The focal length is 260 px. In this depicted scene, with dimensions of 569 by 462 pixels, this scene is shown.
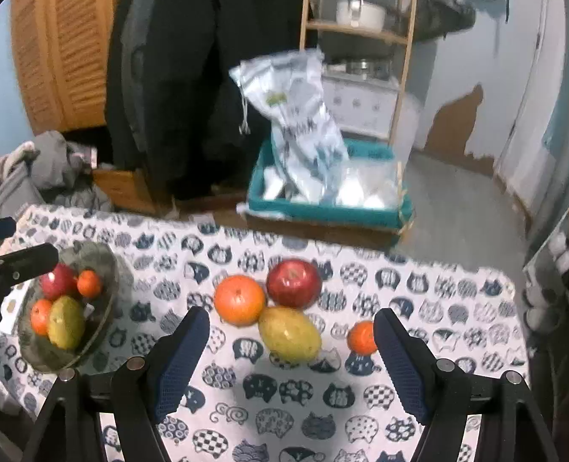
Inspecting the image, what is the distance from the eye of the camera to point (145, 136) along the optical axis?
0.570 meters

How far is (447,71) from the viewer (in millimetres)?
1043

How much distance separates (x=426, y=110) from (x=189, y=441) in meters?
1.707

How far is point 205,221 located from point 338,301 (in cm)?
53.6

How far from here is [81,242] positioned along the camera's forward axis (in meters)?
0.409

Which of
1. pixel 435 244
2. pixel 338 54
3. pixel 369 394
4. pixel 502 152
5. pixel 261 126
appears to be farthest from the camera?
pixel 502 152

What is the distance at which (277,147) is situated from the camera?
549mm

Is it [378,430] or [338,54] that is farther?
[338,54]

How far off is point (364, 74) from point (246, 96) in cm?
43.5

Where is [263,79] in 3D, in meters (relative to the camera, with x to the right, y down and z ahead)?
(-0.044, -0.304, 0.461)

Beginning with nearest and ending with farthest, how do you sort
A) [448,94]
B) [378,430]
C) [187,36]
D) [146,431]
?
[146,431]
[378,430]
[187,36]
[448,94]

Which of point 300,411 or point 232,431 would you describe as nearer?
point 232,431

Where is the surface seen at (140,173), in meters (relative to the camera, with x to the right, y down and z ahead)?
(-0.508, -0.209, 0.807)

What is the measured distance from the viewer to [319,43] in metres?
0.745

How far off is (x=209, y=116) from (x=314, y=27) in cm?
37.6

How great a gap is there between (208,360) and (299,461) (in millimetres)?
166

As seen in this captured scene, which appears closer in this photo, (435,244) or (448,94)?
(435,244)

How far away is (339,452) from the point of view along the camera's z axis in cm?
20.8

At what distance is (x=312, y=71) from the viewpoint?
526 millimetres

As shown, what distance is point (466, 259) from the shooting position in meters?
0.887

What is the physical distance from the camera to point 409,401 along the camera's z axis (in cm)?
6.5

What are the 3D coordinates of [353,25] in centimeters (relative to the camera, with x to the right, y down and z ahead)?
(18.0, -56.5, 53.2)

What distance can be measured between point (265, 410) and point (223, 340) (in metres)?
0.105
